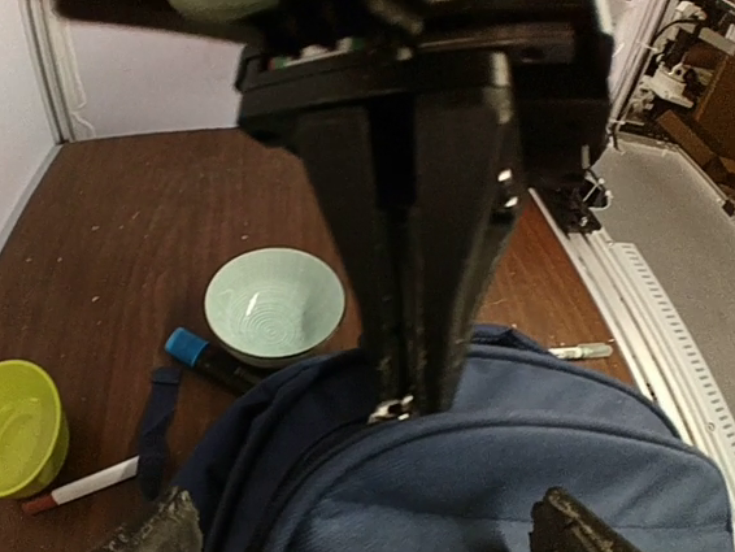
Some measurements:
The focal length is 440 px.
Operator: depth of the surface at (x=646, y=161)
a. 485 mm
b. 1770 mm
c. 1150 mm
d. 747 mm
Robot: d. 747 mm
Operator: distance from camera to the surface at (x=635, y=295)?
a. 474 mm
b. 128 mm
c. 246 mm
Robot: a. 474 mm
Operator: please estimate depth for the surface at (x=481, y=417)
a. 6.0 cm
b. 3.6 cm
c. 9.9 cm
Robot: c. 9.9 cm
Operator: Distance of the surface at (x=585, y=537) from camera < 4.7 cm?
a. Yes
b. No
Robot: b. No
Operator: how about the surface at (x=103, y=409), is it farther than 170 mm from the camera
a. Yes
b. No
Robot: a. Yes
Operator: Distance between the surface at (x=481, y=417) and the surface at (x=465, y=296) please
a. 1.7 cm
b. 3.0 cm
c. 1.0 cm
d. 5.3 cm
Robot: b. 3.0 cm
